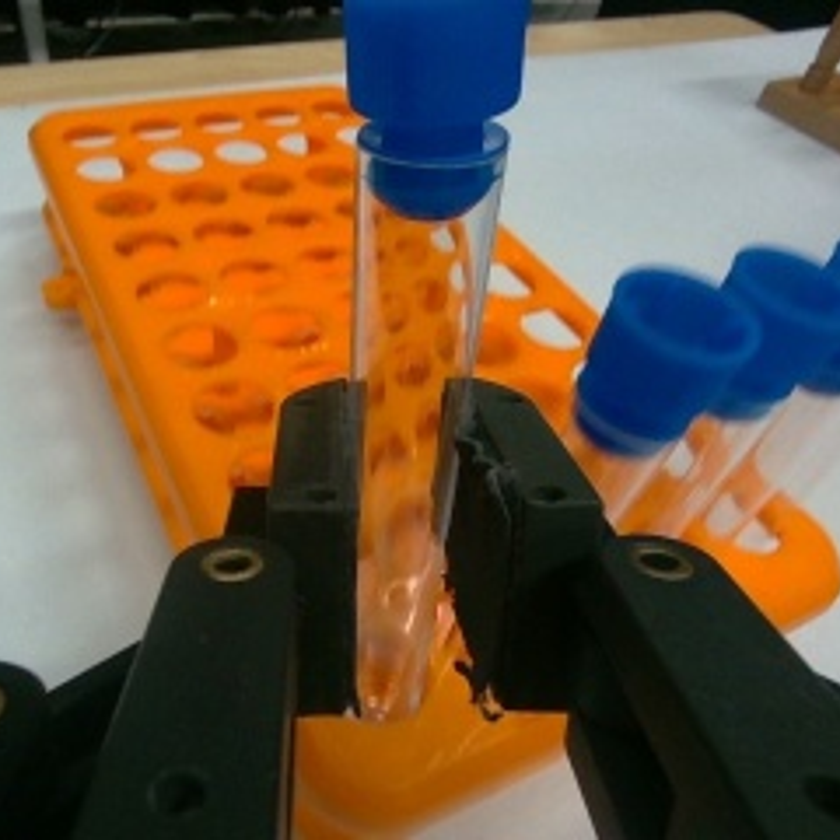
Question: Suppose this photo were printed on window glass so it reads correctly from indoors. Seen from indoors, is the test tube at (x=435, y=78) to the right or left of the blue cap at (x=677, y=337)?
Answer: left

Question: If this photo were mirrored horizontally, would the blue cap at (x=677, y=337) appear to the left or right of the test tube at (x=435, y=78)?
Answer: left

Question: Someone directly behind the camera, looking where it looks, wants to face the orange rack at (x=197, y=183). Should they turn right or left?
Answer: left

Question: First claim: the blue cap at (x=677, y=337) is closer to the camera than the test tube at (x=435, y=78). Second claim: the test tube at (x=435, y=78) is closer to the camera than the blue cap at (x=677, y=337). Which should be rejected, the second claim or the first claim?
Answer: the first claim

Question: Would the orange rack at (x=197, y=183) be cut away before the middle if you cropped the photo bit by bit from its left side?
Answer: yes

